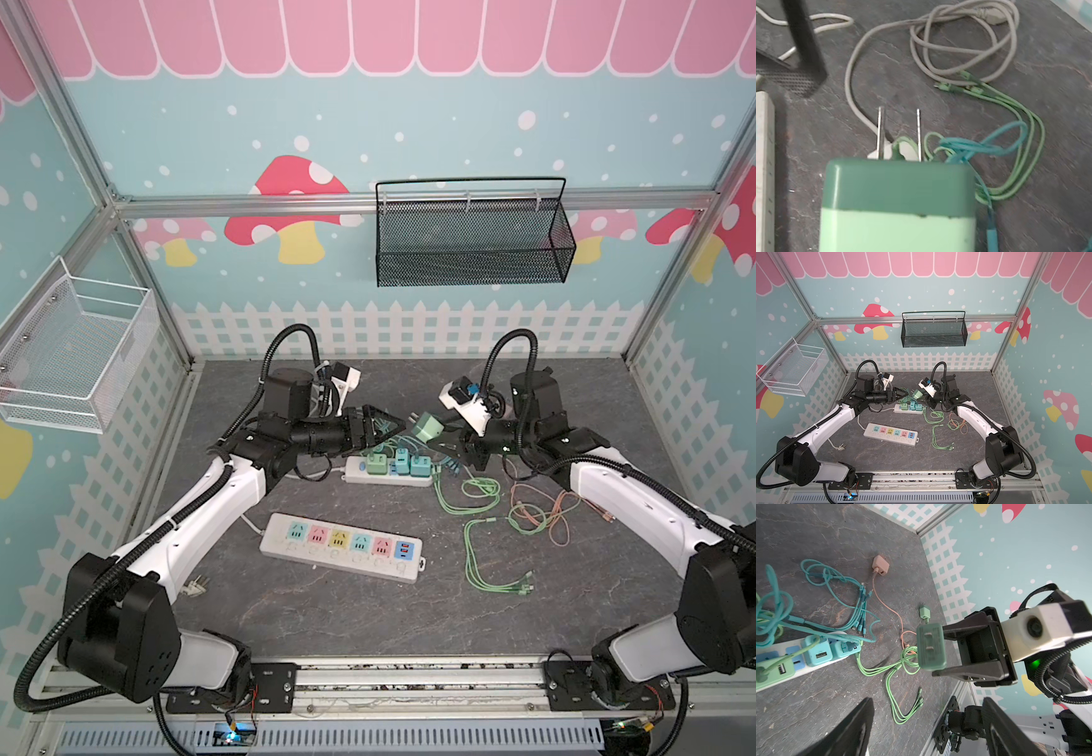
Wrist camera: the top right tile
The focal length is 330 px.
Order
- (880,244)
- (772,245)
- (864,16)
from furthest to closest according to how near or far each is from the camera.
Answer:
(864,16) > (772,245) > (880,244)

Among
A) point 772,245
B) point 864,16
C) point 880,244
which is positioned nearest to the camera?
point 880,244

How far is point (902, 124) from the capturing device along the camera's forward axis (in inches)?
15.99

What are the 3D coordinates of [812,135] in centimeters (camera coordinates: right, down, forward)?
(-13.9, 1.1, 39.4)

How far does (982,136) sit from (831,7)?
33.6cm

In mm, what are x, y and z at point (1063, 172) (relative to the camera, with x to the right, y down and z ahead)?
(147, 46, 372)

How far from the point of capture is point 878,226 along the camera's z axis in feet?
0.279

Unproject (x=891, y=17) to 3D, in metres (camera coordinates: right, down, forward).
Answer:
(-0.055, -0.165, 0.527)

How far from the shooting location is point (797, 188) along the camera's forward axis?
0.356 metres

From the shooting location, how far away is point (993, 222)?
330 mm

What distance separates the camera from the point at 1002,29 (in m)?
0.505

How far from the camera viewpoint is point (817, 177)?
362 mm

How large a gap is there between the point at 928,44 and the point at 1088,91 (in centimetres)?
21.3

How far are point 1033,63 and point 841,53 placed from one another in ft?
0.896

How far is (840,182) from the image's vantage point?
0.086 metres

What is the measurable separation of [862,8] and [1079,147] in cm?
37.7

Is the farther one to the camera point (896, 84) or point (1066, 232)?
point (896, 84)

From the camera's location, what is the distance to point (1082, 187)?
0.363m

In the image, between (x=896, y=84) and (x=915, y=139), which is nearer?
(x=915, y=139)

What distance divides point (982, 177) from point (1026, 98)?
125 millimetres

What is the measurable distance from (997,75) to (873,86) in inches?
6.42

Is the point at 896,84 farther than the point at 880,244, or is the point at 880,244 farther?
the point at 896,84

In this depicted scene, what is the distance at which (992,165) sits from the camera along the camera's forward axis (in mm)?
376
